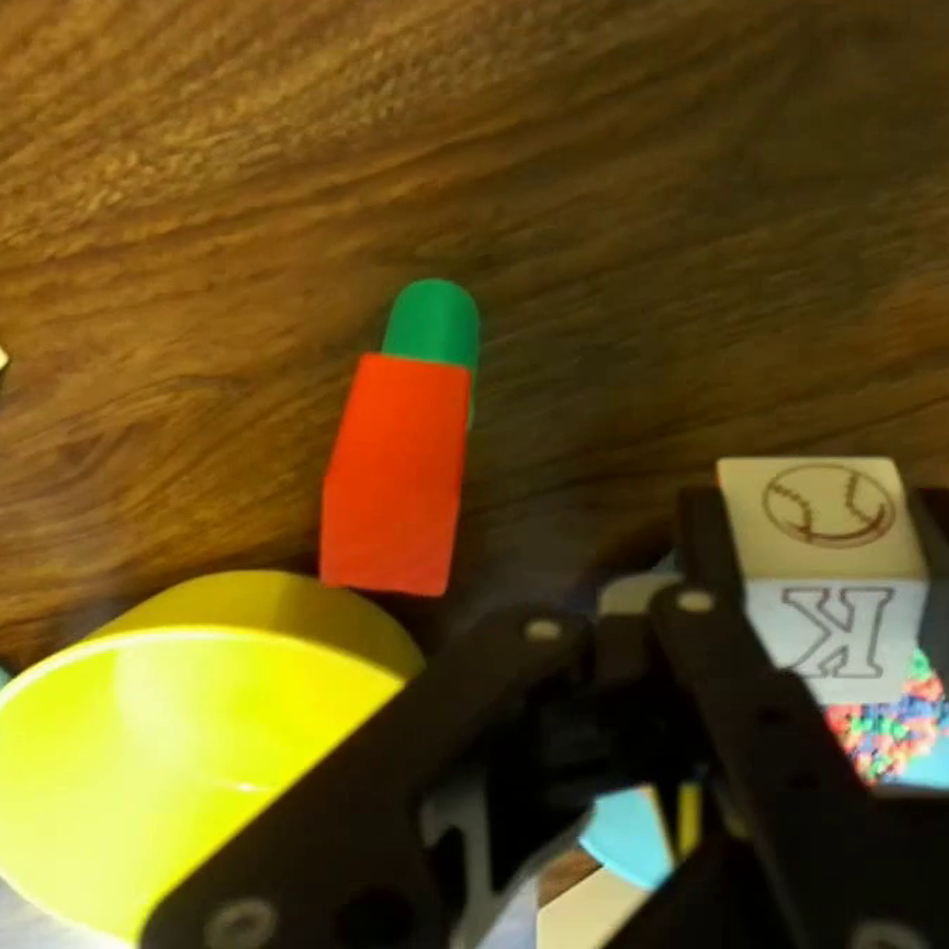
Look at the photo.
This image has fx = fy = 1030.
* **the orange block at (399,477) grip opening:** 0.030m
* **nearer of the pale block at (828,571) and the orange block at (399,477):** the pale block
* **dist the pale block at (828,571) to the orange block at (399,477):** 0.112m
